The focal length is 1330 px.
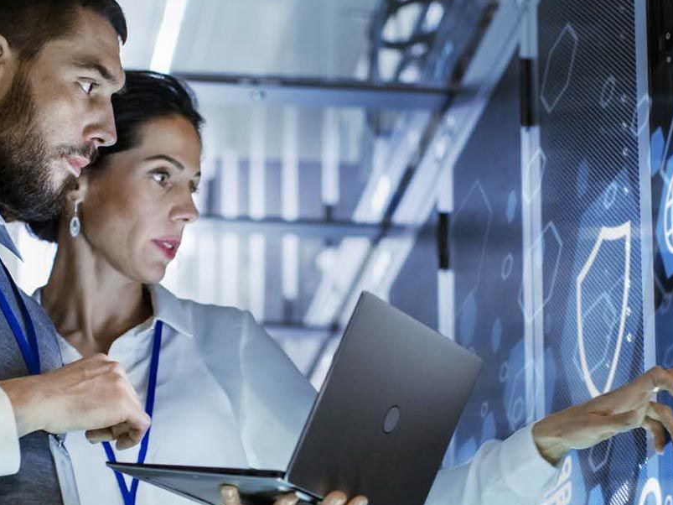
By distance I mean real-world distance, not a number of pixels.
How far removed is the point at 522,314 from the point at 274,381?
107 centimetres

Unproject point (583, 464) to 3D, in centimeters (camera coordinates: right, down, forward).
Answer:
(49, 42, 266)

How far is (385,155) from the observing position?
16.7 ft

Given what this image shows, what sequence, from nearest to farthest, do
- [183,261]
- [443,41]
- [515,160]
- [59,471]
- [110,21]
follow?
[59,471], [110,21], [515,160], [443,41], [183,261]

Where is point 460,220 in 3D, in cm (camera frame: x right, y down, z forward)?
(39, -10, 414)

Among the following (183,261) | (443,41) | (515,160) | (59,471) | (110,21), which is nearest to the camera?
(59,471)

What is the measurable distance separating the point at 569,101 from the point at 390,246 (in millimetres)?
2602

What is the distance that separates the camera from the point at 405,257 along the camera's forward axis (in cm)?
518

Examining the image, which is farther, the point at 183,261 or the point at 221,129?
the point at 183,261

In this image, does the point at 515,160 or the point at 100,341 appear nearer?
the point at 100,341

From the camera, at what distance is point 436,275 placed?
4493 mm

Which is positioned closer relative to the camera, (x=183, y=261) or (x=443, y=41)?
(x=443, y=41)

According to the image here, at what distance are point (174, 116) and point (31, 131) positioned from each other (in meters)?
0.72

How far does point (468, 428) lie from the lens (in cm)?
394

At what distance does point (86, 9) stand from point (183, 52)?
235 cm

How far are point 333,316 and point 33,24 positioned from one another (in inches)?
180

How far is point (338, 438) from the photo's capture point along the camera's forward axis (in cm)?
175

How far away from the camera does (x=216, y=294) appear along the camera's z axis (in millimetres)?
6383

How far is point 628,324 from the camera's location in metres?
2.44

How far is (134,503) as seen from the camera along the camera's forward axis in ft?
7.07

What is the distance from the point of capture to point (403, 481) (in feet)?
6.25

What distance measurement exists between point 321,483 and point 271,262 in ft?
13.9

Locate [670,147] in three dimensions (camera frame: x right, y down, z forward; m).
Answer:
(0.56, -0.18, 2.25)
